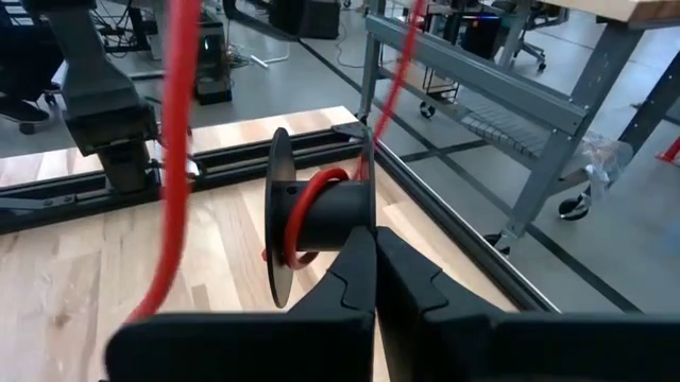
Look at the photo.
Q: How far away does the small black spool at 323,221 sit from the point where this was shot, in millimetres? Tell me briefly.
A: Estimated at 130 millimeters.
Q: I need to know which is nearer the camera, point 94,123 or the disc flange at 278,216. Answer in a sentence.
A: The disc flange at 278,216 is closer.
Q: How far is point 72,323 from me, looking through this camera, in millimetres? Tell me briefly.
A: 331 millimeters, roughly.
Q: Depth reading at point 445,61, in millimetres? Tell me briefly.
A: Approximately 1415 millimeters.
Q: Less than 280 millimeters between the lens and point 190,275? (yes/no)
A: No.
